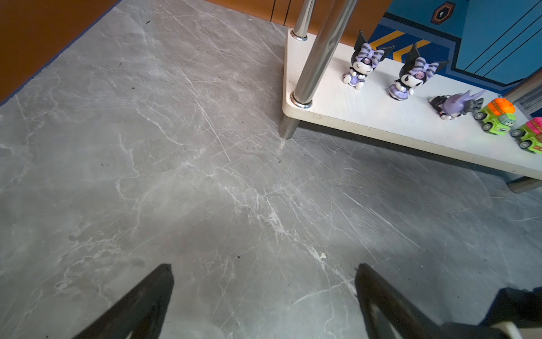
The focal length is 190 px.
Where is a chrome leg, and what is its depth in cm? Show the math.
Location: (332, 30)
Opposite edges: (312, 46), (332, 55)
Apparent size = sqrt((332 - 312)^2 + (55 - 46)^2) = 22 px
Real size: about 2.2 cm
Distance = focal length * real size / apparent size = 190 * 2.2 / 22 = 19.0 cm
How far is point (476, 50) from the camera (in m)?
0.535
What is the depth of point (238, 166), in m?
0.253
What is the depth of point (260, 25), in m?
0.457
